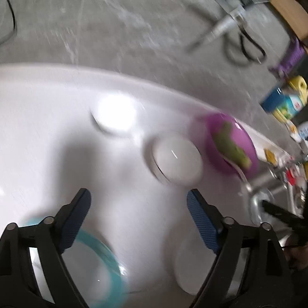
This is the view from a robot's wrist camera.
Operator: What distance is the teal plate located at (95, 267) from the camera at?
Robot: 19.2 cm.
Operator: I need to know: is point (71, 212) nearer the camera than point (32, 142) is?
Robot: Yep.
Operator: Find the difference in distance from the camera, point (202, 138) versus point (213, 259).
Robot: 21.6 cm.
